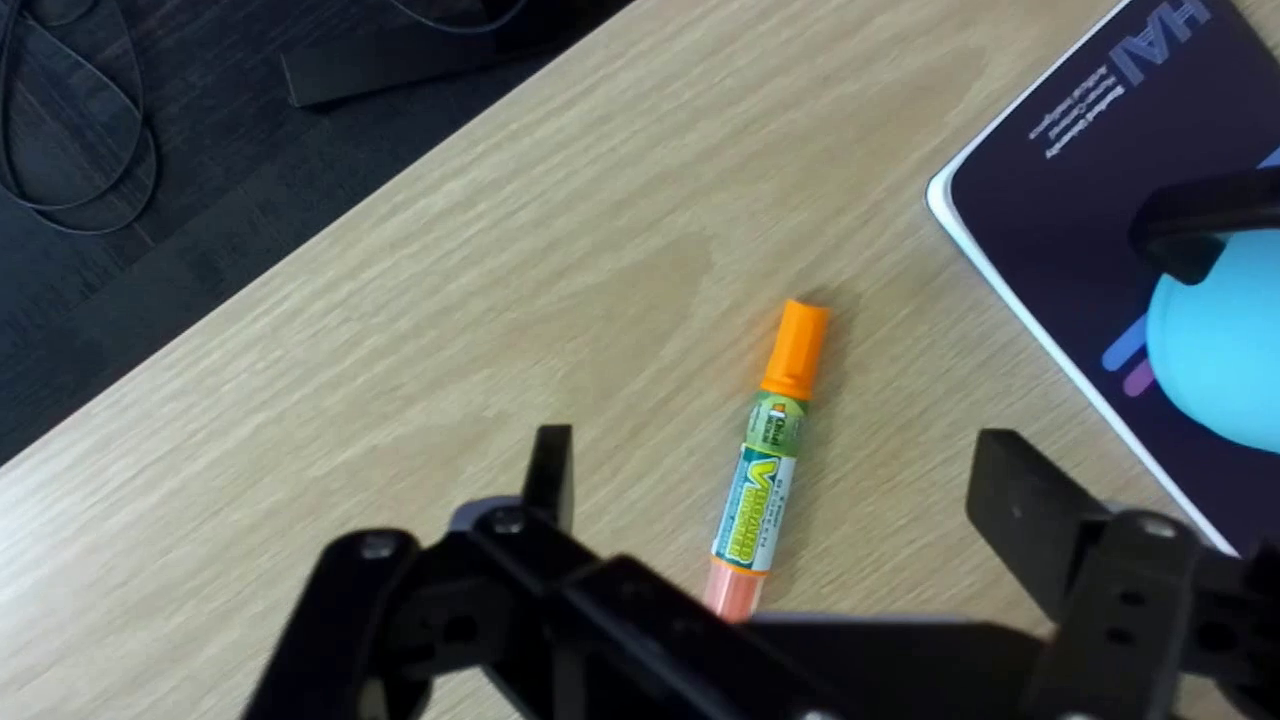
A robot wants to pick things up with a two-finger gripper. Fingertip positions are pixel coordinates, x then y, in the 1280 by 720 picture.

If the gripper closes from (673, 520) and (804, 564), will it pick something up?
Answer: Yes

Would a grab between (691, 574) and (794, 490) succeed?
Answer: No

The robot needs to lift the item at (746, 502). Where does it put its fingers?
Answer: [[713, 435], [818, 464]]

